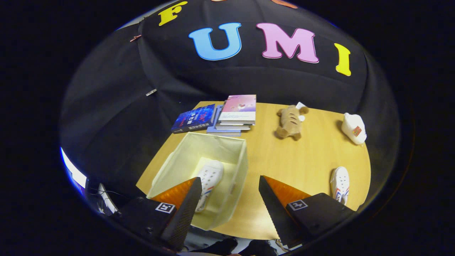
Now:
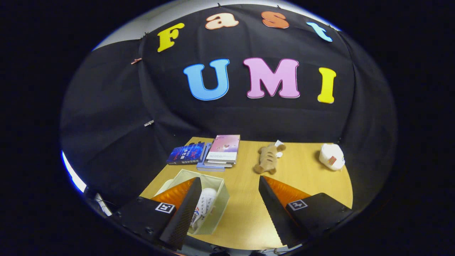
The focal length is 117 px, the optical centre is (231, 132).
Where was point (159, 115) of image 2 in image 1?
[162, 83]
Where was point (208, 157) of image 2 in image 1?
[221, 118]
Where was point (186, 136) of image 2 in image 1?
[192, 103]
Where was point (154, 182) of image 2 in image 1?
[157, 157]
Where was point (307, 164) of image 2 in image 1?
[330, 133]
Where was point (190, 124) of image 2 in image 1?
[197, 88]
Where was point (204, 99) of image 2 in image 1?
[213, 59]
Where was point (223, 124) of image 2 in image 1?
[235, 87]
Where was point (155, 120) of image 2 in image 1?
[158, 89]
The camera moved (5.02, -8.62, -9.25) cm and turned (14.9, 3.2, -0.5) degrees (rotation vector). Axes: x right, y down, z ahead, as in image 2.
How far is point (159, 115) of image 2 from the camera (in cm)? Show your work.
In image 1: (162, 83)
Lens distortion: too large to triangulate
Depth ≈ 95.9 cm
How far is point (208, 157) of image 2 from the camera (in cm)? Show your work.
In image 1: (221, 118)
Lens distortion: small
Corrected for the turn = (221, 118) rotated by (-14.9, -3.2, 0.5) degrees = (214, 149)
Shift in y = 149 - 157 = -8 px, too small to triangulate
Depth ≈ 60.7 cm
